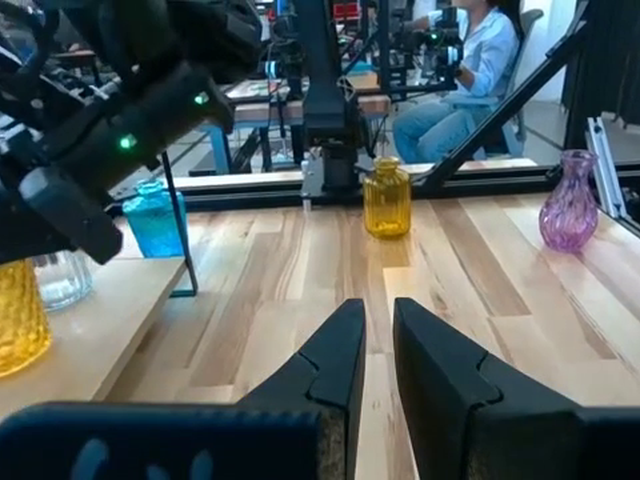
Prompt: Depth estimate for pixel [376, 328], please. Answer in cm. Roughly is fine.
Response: 39

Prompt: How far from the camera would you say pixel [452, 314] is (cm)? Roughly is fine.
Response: 40

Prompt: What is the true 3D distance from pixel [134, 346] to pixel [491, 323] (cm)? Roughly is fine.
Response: 30

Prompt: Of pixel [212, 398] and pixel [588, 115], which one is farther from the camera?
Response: pixel [588, 115]

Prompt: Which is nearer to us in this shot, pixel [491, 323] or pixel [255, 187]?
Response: pixel [491, 323]

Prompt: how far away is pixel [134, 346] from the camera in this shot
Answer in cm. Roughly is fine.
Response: 34

